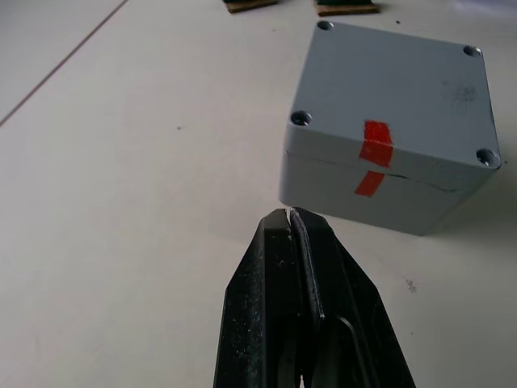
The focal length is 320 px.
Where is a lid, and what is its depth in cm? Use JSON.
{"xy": [397, 90], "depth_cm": 12.8}
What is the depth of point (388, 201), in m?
0.139
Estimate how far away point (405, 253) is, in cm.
15.5
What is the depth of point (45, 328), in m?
0.136
